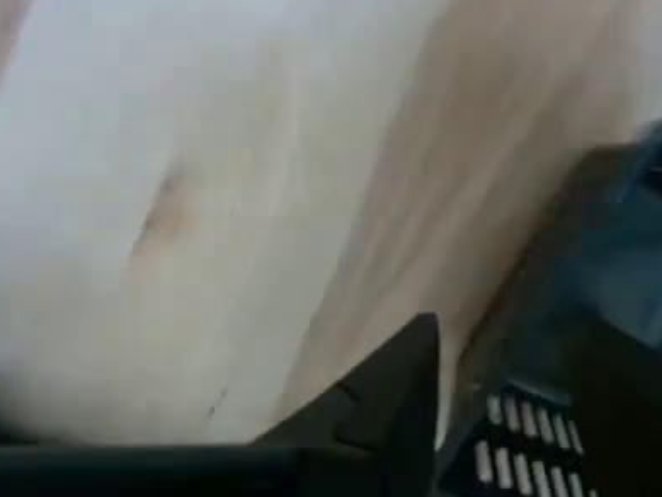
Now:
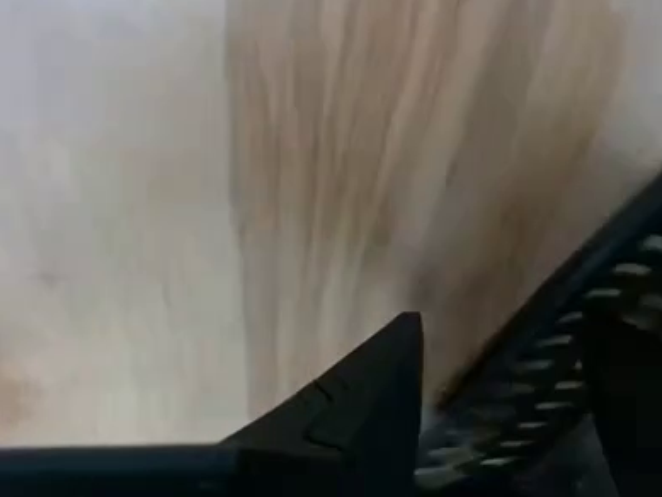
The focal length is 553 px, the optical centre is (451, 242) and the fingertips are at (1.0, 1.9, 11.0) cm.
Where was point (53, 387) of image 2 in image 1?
[210, 220]
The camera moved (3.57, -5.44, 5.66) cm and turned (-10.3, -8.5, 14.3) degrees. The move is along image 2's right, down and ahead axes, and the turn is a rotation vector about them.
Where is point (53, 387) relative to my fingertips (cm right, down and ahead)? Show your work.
Same point in image 1: (210, 220)
Lens distortion: small
With the camera's turn undone = (210, 220) rotated by (10.3, 8.5, -14.3) degrees = (289, 172)
Shift in x = 289 - 53 = 236 px
Pixels from centre = 289 - 451 = -162 px
Depth = (focal length * move right - pixels from centre * move ahead) / shift = (553 * 3.57 - (-162) * 5.66) / 236 = (1974.21 - (-916.92)) / 236 = 2891.13 / 236 = 12.3 cm
Right of the camera = (x - centre x) * depth / focal length = (53 - 451) * 12.3 / 553 = -8.9 cm
Down from the camera = (y - centre y) * depth / focal length = (387 - 242) * 12.3 / 553 = 3.2 cm
Offset = (right, down, depth) - fingertips = (-8.9, 3.2, 12.3) - (1.0, 1.9, 11.0) = (-9.9, 1.3, 1.3) cm
Between the fingers? no
